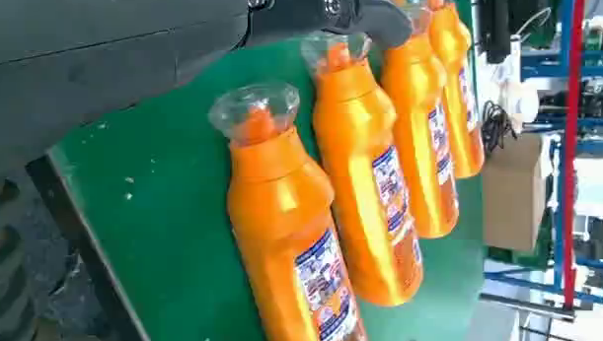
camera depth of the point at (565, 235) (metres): 1.982
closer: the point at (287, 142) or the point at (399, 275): point at (287, 142)
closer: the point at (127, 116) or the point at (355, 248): point at (127, 116)
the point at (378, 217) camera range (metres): 0.389
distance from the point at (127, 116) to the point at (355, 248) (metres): 0.248
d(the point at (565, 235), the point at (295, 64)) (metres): 2.080
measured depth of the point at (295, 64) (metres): 0.372
